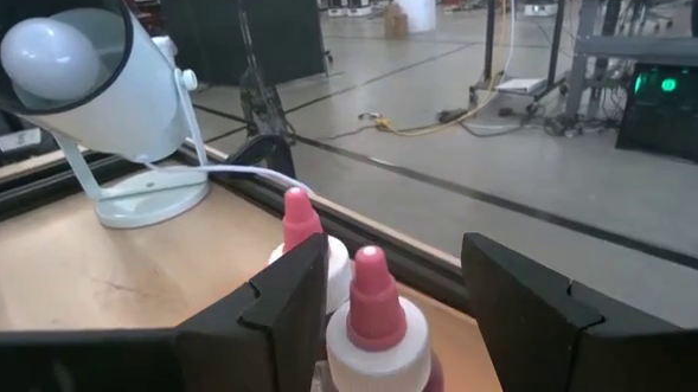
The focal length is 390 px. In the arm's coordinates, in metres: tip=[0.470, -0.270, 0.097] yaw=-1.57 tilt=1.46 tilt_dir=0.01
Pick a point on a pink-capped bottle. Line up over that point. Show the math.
Pink-capped bottle: pixel (376, 320)
Spot straight below the gripper: below the image
Offset right in the image ≈ -0.006 m
Offset up in the image ≈ -0.023 m (measured in the arm's xy plane; from this camera angle, the point appears above the landing spot)
Image right, in the arm's axes = (cos(yaw), sin(yaw)) = (cos(-1.57), sin(-1.57)) = (0.001, -1.000)
Image up, in the arm's axes = (-sin(yaw), cos(yaw)) = (1.000, 0.001)
Move = offset right × image right + offset up × image up = -0.006 × (0.001, -1.000) + (-0.023) × (1.000, 0.001) = (-0.023, 0.006) m
Target = tip + move = (0.470, -0.270) + (-0.023, 0.006) = (0.447, -0.264) m
Length of the move = √((-0.023)² + 0.006²) = 0.024 m
Already lined up (within 0.02 m)? 0.024 ≥ 0.02, so no
